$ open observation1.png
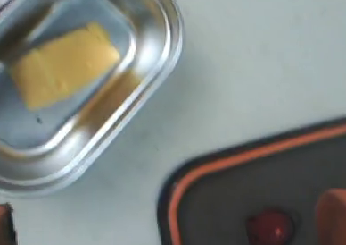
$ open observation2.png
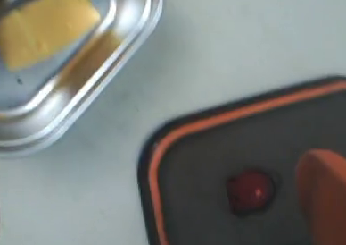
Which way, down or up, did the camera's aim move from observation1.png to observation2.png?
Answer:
Down.
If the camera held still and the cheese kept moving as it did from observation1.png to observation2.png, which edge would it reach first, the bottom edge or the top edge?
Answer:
The top edge.
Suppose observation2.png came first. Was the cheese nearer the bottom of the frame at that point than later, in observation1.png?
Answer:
No.
